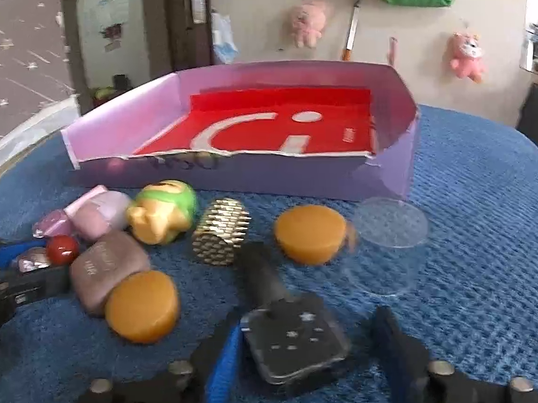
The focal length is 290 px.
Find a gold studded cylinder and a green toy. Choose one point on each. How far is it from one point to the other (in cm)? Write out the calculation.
Gold studded cylinder: at (219, 238), depth ≈ 14.0 cm
Green toy: at (163, 212), depth ≈ 14.7 cm
Offset across the image ≈ 4.0 cm
Depth offset = 14.7 - 14.0 = 0.7 cm
Total distance = √(offset across the image² + depth offset²) = √(4.0² + 0.7²) = 4.1 cm
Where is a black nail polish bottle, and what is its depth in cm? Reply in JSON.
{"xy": [294, 341], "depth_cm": 9.8}
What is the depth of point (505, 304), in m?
0.12
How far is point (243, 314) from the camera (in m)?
0.11
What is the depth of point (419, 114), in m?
0.15
